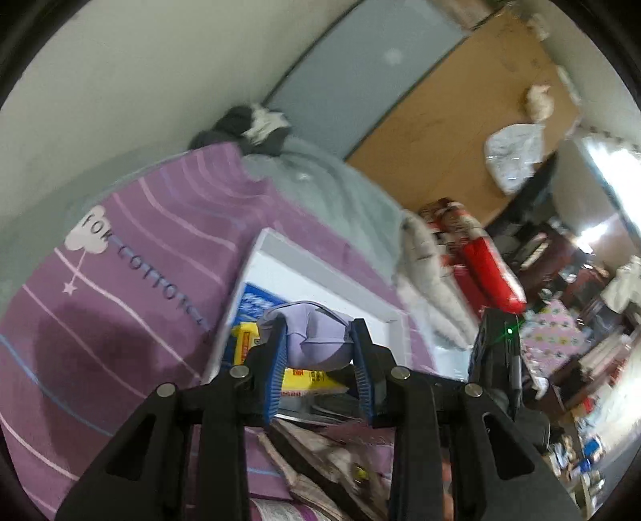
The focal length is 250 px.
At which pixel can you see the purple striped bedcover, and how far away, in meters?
(140, 260), 0.161 meters

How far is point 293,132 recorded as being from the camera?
0.928m

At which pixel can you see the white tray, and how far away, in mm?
[321,268], 317 mm

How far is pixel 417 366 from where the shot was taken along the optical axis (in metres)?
0.365

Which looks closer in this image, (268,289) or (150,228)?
(150,228)

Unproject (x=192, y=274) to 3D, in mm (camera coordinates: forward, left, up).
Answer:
(199, 110, -9)

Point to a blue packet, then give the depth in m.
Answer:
(256, 300), 0.259 m

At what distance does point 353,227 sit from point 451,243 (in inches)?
15.42

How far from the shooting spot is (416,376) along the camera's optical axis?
75mm

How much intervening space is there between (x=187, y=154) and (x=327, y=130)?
0.790 m

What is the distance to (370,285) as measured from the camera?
0.474 meters

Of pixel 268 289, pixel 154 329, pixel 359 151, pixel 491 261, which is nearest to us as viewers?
pixel 154 329

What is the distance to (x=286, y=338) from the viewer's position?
0.105 metres

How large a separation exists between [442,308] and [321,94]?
955 millimetres

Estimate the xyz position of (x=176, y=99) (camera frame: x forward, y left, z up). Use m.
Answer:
(0.345, 0.277, 0.322)

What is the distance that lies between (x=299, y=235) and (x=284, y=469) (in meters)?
0.330

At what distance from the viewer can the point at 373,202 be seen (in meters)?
0.837

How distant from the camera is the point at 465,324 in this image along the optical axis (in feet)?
2.777

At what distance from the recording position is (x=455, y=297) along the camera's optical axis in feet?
2.531

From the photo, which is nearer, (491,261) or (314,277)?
(314,277)
